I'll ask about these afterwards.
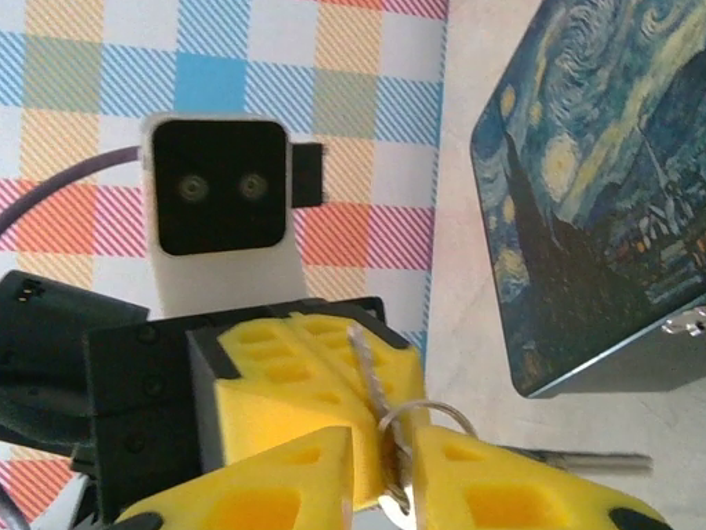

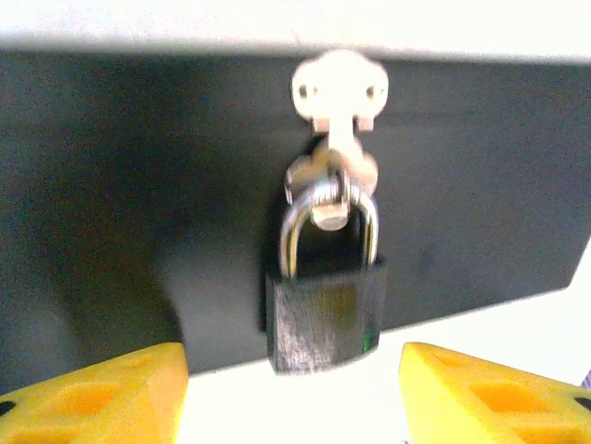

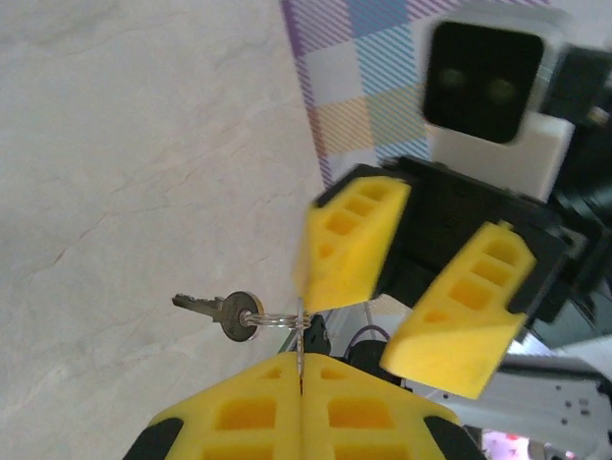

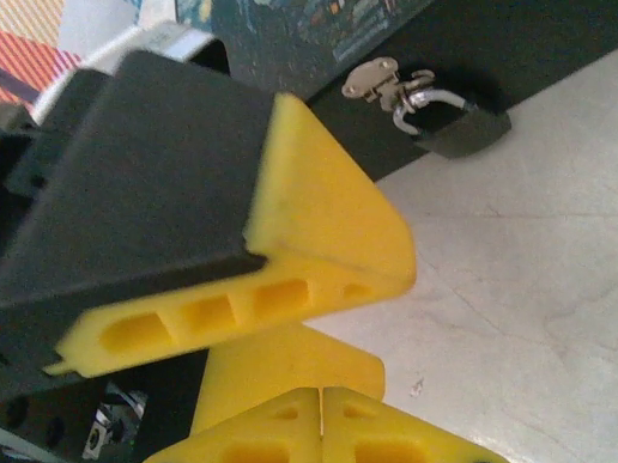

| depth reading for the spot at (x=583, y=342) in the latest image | 6.8 inches. |
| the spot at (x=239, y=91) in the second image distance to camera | 3.1 inches. |
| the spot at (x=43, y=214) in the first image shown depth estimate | 26.2 inches. |
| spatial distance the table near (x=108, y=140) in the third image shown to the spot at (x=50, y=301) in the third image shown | 4.9 inches. |
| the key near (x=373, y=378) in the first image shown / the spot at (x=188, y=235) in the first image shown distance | 3.2 inches. |
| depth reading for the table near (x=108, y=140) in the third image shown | 11.3 inches. |
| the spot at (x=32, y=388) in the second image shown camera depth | 2.6 inches. |
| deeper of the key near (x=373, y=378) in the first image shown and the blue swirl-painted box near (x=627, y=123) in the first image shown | The blue swirl-painted box. |
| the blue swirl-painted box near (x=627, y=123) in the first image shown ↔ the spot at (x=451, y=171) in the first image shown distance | 17.4 inches. |
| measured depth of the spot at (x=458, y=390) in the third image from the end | 2.6 inches. |
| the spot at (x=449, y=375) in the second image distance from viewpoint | 2.8 inches. |
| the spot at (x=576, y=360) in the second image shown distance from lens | 20.5 inches. |
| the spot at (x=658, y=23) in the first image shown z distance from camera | 7.3 inches. |
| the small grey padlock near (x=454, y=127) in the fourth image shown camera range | 7.4 inches. |
